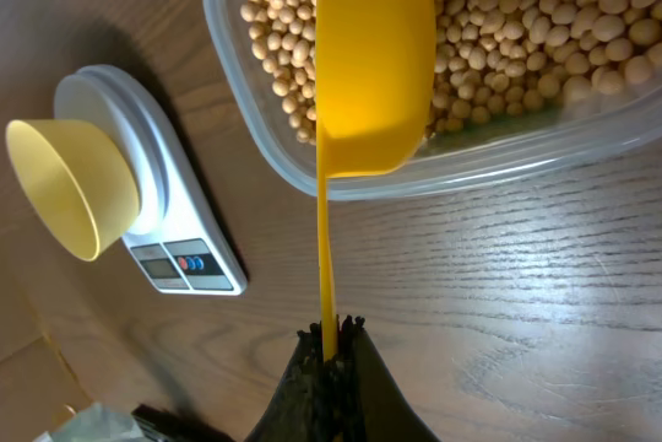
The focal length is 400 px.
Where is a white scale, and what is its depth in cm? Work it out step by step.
Position in the image: (174, 241)
Edges: (84, 67), (208, 293)
Size in the image = sqrt((208 - 84)^2 + (293 - 67)^2) = 258 px
Physical size: about 21.5 cm
Depth = focal length * physical size / size in the image = 400 * 21.5 / 258 = 33.3 cm
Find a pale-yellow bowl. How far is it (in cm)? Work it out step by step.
Position in the image: (74, 173)
Edges: (41, 121), (114, 241)
Size in the image = sqrt((114 - 41)^2 + (241 - 121)^2) = 140 px
Physical size: about 9.9 cm
Depth = focal length * physical size / size in the image = 400 * 9.9 / 140 = 28.3 cm
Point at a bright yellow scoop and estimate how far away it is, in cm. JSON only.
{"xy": [381, 140], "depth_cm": 10.7}
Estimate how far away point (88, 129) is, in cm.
30.0
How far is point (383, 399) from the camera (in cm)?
6.2
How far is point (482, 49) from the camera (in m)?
0.14
